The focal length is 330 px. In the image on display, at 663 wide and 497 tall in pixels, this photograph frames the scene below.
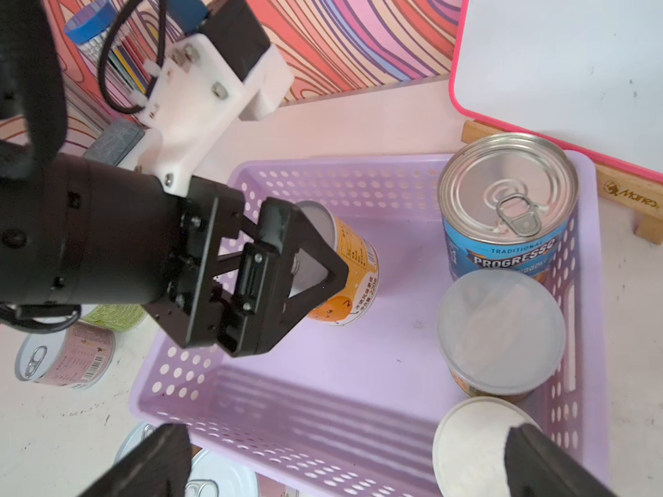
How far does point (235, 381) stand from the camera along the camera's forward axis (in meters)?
0.353

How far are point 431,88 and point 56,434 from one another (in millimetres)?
629

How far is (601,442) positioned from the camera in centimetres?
16.3

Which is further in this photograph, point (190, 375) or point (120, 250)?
point (190, 375)

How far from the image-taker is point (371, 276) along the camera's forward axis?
0.811 ft

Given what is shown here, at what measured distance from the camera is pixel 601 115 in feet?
0.818

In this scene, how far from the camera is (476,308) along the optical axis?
0.214 m

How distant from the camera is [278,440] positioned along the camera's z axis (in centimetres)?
30.6

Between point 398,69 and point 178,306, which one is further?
point 398,69

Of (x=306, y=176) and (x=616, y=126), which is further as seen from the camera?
(x=306, y=176)

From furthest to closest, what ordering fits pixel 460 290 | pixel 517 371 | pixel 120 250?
1. pixel 460 290
2. pixel 517 371
3. pixel 120 250

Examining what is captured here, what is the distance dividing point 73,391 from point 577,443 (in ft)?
1.749

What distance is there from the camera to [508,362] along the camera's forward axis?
19.1 centimetres

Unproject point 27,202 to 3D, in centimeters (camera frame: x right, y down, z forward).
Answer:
(-10.0, -1.4, 11.5)

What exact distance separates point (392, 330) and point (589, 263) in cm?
17.1

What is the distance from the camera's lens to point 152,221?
0.143 metres

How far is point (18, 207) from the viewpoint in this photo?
0.373 ft

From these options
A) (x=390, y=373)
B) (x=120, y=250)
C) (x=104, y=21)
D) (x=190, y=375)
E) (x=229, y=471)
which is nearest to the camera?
(x=120, y=250)

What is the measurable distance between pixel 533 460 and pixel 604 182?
10.25 inches

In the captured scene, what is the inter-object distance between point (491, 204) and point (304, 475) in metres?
0.215

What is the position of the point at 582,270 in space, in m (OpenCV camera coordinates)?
(0.164, 0.014, 0.202)

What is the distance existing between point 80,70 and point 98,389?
0.579 meters

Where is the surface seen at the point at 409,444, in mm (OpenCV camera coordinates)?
(66, 153, 266)
